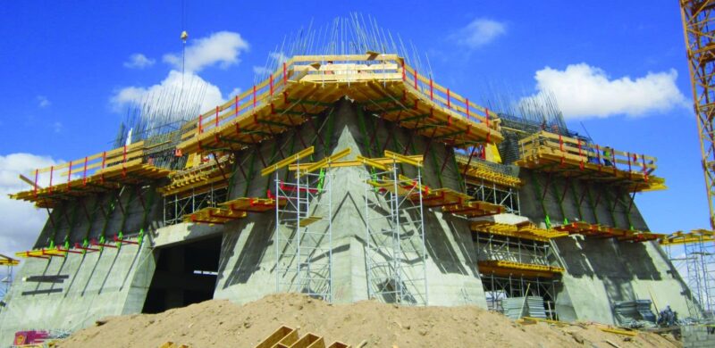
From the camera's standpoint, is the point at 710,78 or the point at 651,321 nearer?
the point at 651,321

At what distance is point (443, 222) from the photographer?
29172 millimetres

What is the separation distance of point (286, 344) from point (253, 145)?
15.5m

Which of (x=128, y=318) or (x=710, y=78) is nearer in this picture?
(x=128, y=318)

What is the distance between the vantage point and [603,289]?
3581cm

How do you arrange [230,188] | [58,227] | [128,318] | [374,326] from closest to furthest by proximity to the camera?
1. [374,326]
2. [128,318]
3. [230,188]
4. [58,227]

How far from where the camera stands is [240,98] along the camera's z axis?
28875 mm

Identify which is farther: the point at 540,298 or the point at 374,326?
the point at 540,298

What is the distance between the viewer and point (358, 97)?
88.5 feet

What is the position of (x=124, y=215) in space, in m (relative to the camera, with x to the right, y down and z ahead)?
(-12.57, 2.24, 36.03)

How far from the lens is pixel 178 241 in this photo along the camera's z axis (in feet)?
108

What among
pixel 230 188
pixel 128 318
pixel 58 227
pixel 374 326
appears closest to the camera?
pixel 374 326

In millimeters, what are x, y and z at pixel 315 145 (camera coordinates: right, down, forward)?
(-1776, -1177, 27922)

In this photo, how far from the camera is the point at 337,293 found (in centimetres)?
2375

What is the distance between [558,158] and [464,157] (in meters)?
4.98

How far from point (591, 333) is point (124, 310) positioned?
21241 millimetres

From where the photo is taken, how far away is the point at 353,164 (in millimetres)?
25188

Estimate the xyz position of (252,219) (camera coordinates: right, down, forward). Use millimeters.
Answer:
(-4515, 1979, 28703)

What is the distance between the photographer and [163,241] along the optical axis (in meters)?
33.7

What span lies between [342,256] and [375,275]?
4.82ft

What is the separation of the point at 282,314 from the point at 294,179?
948cm

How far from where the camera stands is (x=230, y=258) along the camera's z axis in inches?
1136

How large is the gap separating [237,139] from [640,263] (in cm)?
2450
